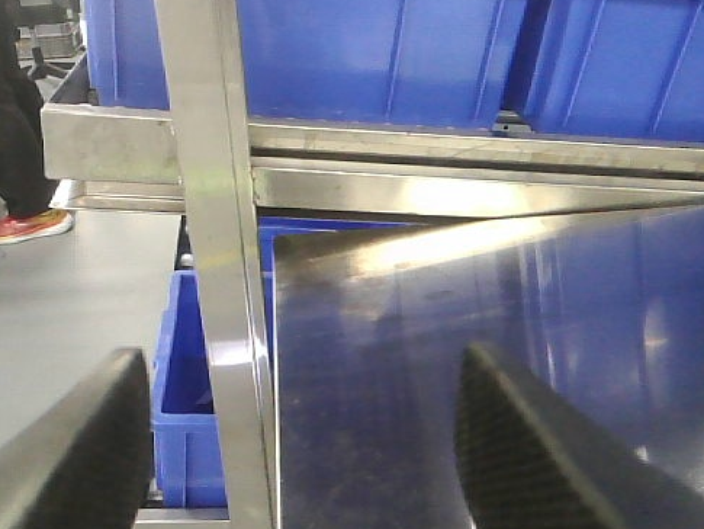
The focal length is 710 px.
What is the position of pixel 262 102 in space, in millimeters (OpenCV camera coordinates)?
(-98, -178, 772)

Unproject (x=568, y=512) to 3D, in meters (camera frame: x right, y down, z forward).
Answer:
(0.024, 0.027, 0.084)

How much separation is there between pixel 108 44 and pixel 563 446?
719 millimetres

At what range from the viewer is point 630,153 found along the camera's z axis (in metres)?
0.76

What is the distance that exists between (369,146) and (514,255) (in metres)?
0.18

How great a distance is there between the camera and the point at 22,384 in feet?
5.54

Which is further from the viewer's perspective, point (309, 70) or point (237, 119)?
point (309, 70)

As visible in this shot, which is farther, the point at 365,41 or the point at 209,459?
the point at 209,459

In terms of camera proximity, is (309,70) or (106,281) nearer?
(309,70)

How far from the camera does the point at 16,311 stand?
1.94m

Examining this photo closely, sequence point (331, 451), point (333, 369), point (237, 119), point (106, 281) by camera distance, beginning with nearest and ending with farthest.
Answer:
point (331, 451), point (333, 369), point (237, 119), point (106, 281)

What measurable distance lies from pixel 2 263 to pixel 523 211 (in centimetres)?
190.8

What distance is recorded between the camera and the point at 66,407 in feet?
0.31

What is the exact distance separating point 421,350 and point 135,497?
42.6 centimetres

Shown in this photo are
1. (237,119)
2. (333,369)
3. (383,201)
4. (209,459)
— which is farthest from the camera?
(209,459)

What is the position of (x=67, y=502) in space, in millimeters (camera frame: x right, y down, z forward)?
(-31, 26, 79)

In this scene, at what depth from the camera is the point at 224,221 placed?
2.198ft

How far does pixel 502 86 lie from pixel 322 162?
23.7 centimetres

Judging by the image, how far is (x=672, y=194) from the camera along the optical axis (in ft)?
2.44

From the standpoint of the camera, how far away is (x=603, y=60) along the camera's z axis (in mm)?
754

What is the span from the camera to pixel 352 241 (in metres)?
0.68

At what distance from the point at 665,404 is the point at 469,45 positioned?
433 millimetres

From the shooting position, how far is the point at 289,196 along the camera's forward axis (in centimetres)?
68.2
